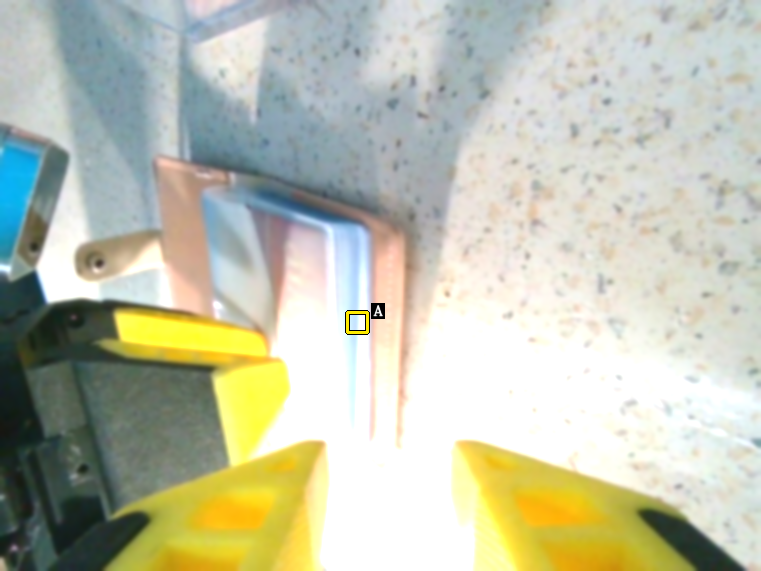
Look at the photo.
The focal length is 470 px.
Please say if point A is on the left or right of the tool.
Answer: Left.
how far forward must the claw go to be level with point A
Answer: 74 mm.
